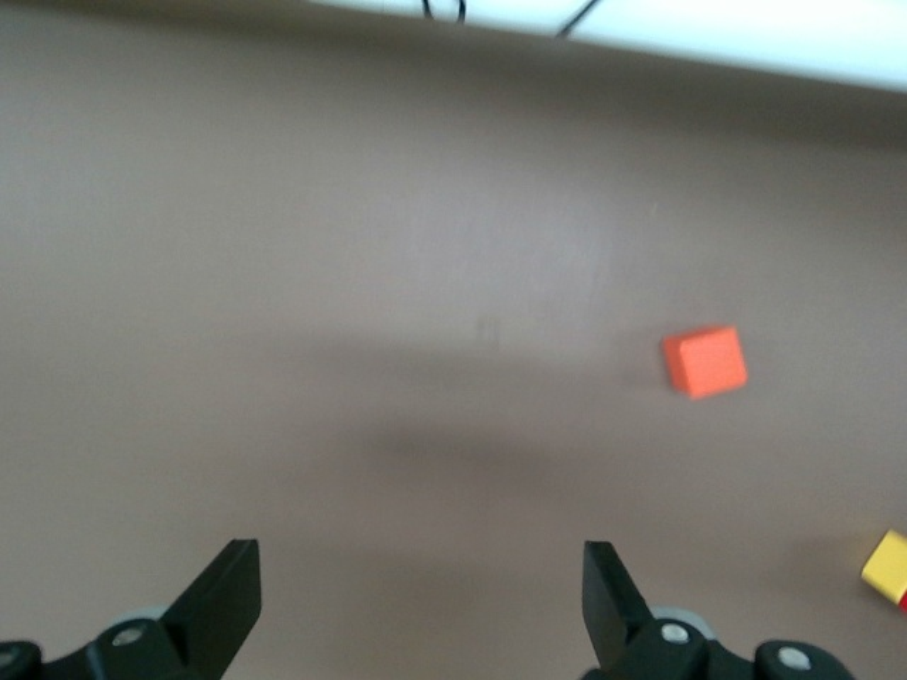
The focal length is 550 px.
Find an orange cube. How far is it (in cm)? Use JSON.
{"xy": [706, 367], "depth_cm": 47.4}
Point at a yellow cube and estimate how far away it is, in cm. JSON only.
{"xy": [886, 567], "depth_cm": 51.6}
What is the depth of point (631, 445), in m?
0.533
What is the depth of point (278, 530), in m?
0.560
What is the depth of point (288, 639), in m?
0.571
